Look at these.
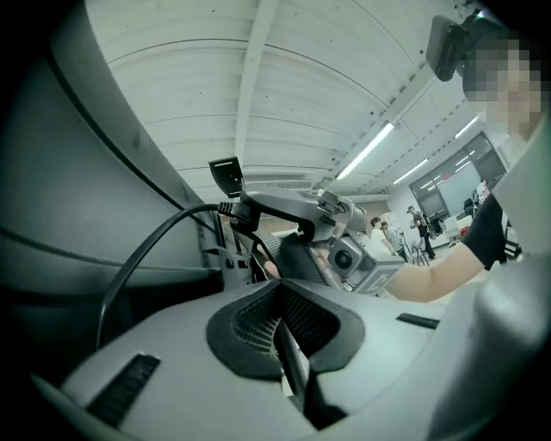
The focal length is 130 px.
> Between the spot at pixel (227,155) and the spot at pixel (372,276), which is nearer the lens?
The spot at pixel (372,276)
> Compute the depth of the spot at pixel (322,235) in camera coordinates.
15 cm
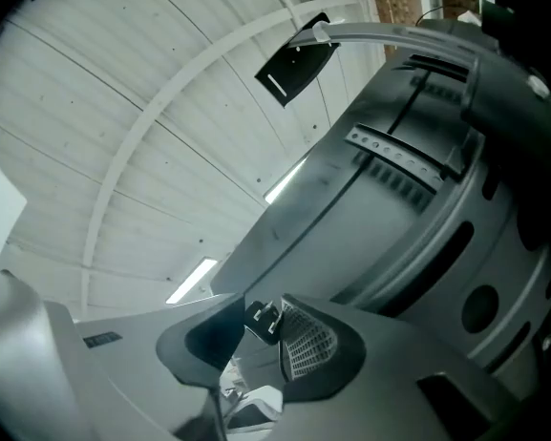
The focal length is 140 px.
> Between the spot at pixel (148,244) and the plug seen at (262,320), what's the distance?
206 cm
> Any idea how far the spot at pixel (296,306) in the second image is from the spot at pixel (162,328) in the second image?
7 cm
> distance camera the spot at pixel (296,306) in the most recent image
8 cm
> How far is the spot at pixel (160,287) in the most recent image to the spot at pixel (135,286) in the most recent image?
42 cm
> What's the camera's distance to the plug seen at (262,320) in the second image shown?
10 cm
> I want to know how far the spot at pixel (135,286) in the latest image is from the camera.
156 cm
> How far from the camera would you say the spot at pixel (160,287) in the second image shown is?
190 cm
